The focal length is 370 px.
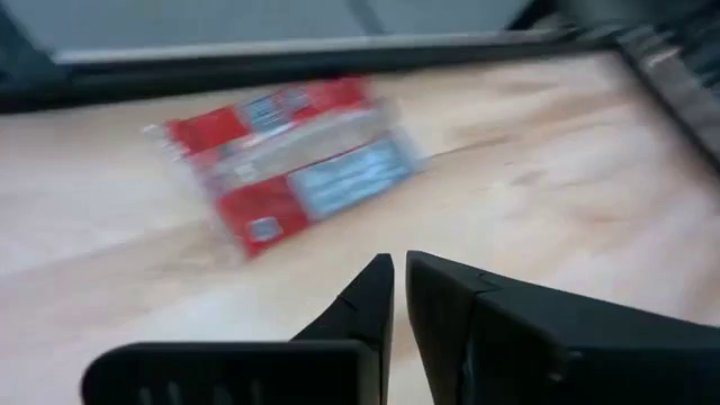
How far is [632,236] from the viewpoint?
1.407 feet

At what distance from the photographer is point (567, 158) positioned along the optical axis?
0.458 m

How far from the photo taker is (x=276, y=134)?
0.934ft

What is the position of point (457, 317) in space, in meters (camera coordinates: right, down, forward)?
(0.016, 0.019, 0.062)

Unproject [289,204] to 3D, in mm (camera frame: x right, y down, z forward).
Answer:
(-54, -2, 267)

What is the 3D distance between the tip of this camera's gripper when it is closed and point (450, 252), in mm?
214

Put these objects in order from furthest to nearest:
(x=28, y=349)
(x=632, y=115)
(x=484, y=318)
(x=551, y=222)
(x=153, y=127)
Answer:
1. (x=632, y=115)
2. (x=551, y=222)
3. (x=153, y=127)
4. (x=28, y=349)
5. (x=484, y=318)

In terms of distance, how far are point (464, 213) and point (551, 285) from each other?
10.7cm

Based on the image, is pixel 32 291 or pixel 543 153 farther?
pixel 543 153

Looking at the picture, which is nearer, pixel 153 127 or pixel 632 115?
pixel 153 127

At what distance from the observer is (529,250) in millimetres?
352

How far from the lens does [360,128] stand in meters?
0.315

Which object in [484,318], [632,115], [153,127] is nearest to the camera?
[484,318]

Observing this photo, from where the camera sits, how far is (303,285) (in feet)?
0.827

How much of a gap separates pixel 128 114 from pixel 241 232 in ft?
0.410

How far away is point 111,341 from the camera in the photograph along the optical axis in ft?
0.651

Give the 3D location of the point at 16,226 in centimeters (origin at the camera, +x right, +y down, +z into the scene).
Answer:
(-20.0, 1.2, 20.7)

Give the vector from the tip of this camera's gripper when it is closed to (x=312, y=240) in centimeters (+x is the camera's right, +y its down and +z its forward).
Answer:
(-4.8, 0.6, 16.0)

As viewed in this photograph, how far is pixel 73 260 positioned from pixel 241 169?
11.4 centimetres

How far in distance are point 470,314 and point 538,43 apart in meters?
0.576

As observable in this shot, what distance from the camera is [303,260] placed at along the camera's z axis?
261 millimetres

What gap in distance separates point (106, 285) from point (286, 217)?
4.51 inches

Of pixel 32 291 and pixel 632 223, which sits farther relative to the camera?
pixel 632 223

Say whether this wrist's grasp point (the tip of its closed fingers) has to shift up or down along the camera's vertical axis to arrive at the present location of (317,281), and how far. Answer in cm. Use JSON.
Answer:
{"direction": "down", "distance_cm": 3.4}

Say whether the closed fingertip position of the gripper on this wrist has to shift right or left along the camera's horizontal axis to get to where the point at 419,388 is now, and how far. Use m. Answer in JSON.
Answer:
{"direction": "right", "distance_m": 0.028}

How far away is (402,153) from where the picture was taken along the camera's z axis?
339 millimetres

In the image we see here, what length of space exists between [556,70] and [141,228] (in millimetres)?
598
